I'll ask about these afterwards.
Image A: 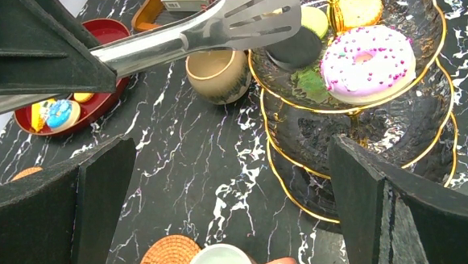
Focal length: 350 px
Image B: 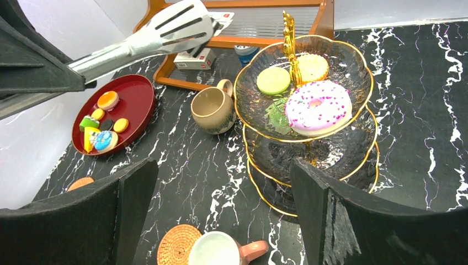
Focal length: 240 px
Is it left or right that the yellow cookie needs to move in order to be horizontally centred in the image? right
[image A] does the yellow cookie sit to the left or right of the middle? right
